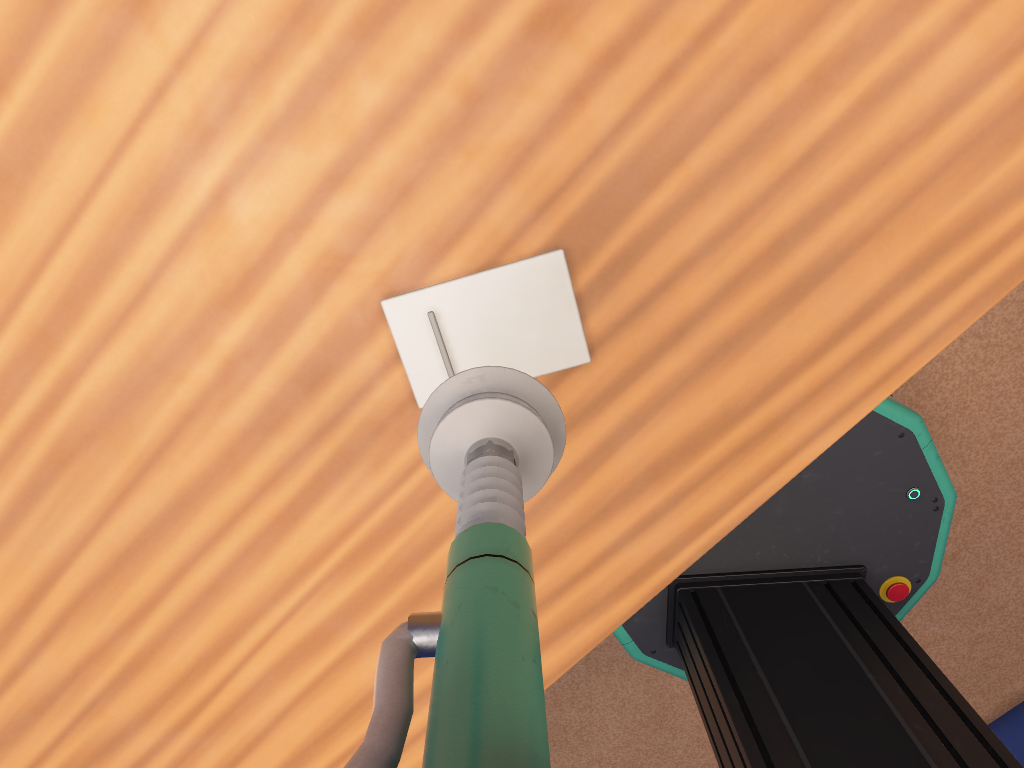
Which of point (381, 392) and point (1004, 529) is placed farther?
point (1004, 529)

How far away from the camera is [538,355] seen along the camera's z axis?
0.291 m

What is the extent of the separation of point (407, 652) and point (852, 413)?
10.88 inches

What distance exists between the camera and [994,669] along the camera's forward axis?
1349mm

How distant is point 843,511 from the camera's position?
905mm

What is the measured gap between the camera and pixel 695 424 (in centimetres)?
30.9

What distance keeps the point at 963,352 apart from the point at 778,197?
105.7 centimetres

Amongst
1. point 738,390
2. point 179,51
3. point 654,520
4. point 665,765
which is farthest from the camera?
point 665,765

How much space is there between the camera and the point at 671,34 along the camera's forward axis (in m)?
0.249

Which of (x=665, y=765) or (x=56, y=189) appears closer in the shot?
(x=56, y=189)

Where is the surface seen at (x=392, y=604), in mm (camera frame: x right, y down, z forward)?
(-65, 120, 343)

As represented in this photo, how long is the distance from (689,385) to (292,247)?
0.193 m

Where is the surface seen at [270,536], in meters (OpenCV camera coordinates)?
(-0.125, 0.079, 0.325)

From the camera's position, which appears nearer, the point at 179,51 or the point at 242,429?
the point at 179,51

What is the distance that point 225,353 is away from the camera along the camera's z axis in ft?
0.952

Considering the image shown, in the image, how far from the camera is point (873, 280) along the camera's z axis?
0.286 m

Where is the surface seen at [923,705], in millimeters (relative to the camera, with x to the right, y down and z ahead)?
(470, 367, 718)

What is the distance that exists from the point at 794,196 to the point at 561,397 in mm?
135

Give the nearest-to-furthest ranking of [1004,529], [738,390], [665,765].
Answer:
[738,390], [1004,529], [665,765]

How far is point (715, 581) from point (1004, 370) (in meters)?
0.669

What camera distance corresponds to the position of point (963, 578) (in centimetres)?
126.2

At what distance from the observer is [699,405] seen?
12.03 inches

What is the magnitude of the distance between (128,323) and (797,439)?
32.2 cm
